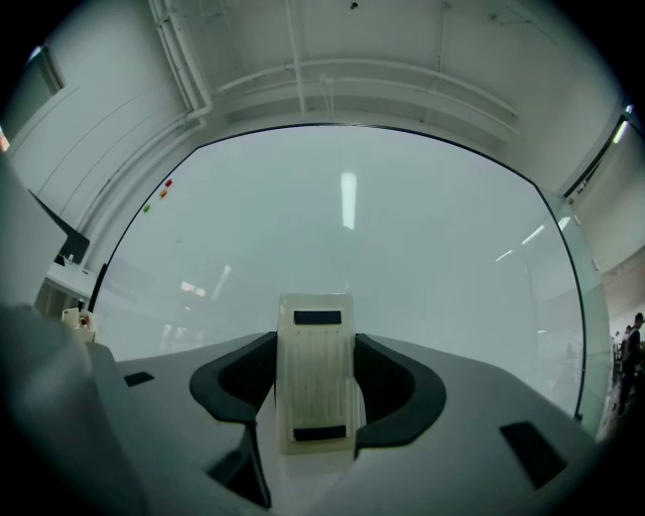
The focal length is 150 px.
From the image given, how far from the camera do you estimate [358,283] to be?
0.133 metres

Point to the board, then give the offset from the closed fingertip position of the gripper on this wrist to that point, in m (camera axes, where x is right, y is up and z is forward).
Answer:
(343,223), offset (0.031, 0.093, 0.060)

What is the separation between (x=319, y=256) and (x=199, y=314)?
0.149 metres

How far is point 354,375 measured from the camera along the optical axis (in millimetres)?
83

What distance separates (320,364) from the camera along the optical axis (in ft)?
0.280

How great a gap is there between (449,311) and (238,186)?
337 mm

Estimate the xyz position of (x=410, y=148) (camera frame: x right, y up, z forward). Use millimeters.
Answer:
(173, 215, 233)

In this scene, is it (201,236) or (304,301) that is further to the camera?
(201,236)

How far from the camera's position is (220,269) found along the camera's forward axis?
15.8cm

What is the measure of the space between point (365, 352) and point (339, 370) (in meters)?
0.023

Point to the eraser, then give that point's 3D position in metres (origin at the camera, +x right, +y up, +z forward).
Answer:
[317, 374], at (-0.003, -0.073, 0.083)

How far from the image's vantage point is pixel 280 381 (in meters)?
0.079

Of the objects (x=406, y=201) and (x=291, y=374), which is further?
(x=406, y=201)

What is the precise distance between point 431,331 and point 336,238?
126mm

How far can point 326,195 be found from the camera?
0.190 meters

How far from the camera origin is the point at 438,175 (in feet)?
0.628

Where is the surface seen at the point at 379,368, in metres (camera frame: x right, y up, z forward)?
(0.029, -0.056, 0.065)

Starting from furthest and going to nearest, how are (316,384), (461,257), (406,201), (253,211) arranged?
(253,211) → (406,201) → (461,257) → (316,384)

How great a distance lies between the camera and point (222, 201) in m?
0.220
